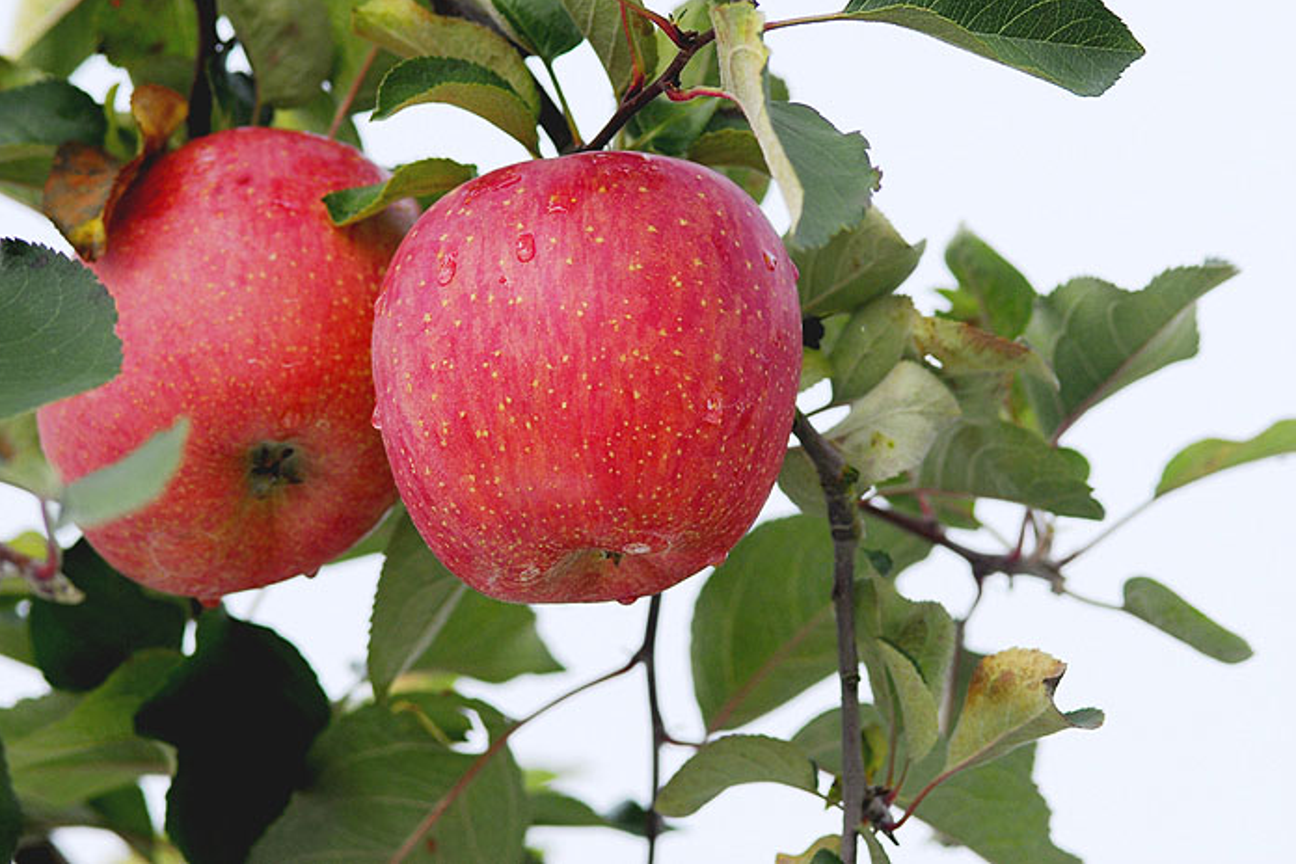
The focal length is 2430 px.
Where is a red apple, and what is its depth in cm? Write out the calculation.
Location: (239, 364)
Endpoints: (216, 598), (261, 129)
Size in the image = √((261 - 216)² + (598 - 129)²) = 471 px
True size ≈ 9.6 cm
Depth = focal length × true size / size in the image = 2430 × 9.6 / 471 = 49.5 cm
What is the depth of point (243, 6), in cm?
55.5
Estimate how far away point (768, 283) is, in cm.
44.7
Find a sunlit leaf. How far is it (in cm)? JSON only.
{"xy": [999, 10], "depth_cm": 40.9}
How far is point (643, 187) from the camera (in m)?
0.445
